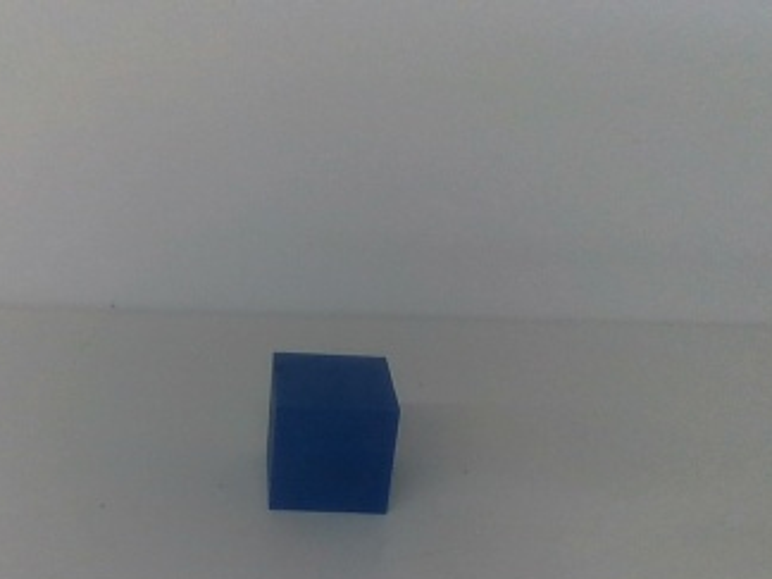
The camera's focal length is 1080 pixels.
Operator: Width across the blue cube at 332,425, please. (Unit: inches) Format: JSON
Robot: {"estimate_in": 2.0}
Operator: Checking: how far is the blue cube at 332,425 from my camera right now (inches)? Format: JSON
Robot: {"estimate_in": 17.2}
